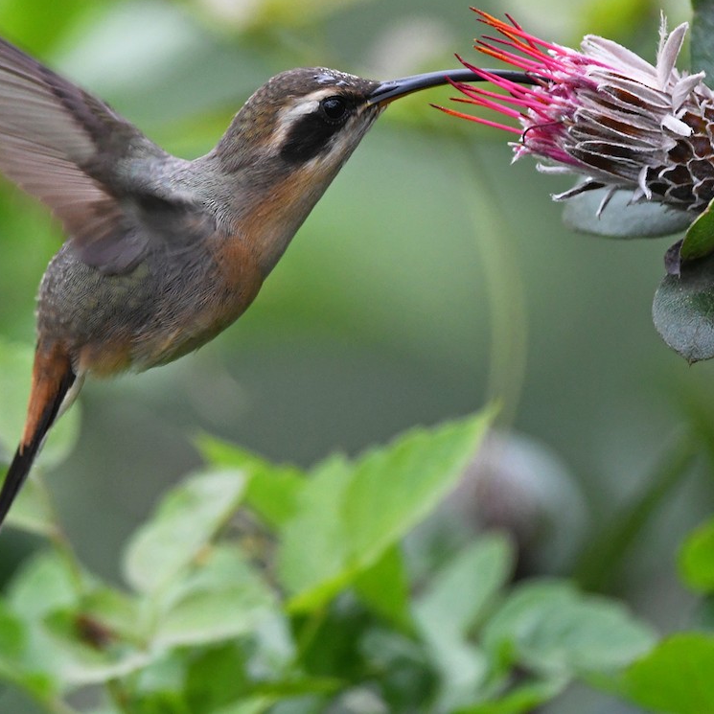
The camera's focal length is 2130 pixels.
In the comparison between the flower head @ x=614, y=114 and the hummingbird @ x=134, y=204, the closer to the camera is the flower head.
The estimated depth of the spot at x=348, y=529 from the camera is 0.379 meters.
From the lens, the spot at x=700, y=329 is about 0.301 meters away.
